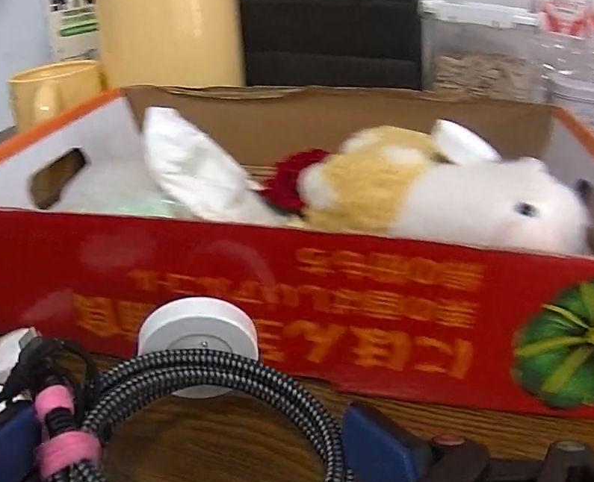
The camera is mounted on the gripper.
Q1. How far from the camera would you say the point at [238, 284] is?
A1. Approximately 7.5in.

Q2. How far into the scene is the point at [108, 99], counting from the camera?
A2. Approximately 15.0in.

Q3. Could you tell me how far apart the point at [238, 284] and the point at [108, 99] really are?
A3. Approximately 10.0in.

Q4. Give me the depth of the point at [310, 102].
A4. Approximately 15.2in.

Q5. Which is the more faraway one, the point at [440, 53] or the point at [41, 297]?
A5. The point at [440, 53].

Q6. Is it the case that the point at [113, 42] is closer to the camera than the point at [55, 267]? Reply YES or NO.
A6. NO.

